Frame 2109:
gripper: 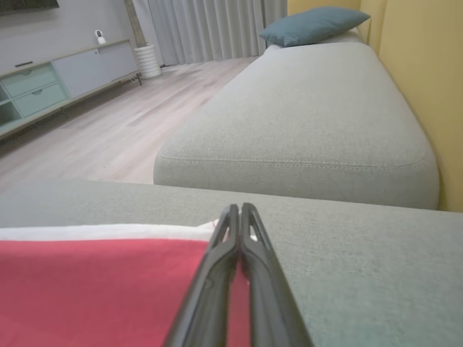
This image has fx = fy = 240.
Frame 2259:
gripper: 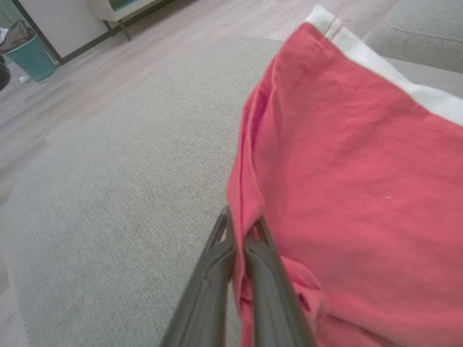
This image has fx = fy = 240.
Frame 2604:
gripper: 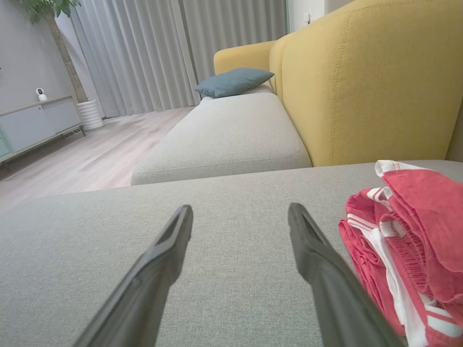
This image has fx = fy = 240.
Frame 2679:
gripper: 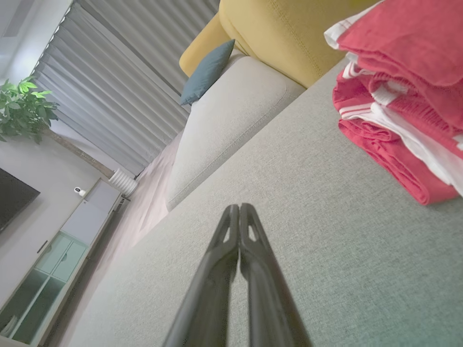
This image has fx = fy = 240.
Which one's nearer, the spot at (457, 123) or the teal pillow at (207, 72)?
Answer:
The nearer one is the spot at (457, 123).
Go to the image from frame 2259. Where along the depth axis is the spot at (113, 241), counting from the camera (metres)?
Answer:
Around 0.22 m.
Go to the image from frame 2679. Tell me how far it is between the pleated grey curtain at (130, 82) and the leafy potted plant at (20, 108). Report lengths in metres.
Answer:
Just about 1.40 m.
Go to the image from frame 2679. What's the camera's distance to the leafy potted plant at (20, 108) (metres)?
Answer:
About 2.85 m.
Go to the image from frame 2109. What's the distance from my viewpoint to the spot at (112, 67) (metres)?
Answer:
Looks like 2.55 m.
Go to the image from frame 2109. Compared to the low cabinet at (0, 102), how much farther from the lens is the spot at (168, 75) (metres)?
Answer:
By about 1.51 m.
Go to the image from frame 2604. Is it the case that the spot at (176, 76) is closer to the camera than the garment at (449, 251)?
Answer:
No
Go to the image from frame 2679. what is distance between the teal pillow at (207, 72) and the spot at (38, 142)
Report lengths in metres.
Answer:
It comes to 2.84 m.
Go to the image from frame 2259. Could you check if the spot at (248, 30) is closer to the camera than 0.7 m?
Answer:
No
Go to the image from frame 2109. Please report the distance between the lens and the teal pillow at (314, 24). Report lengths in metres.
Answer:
Its depth is about 1.28 m.
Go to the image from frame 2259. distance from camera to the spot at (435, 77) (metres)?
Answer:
About 0.24 m.
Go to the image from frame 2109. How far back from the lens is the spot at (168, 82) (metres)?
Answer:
Depth: 2.81 m.
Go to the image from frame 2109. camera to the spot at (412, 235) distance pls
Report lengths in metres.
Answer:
About 0.21 m from the camera.
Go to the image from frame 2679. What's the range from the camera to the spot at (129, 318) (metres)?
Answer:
I'd estimate 0.34 m.
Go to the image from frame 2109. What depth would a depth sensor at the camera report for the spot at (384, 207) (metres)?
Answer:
0.25 m, roughly.
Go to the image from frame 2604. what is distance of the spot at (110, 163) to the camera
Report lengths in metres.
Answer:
It's 1.92 m away.
